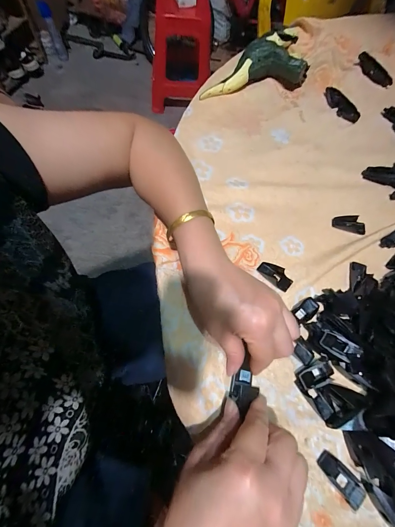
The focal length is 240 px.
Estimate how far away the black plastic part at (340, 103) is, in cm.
42.9
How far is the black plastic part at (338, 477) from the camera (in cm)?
21.3
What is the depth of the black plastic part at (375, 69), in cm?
48.0
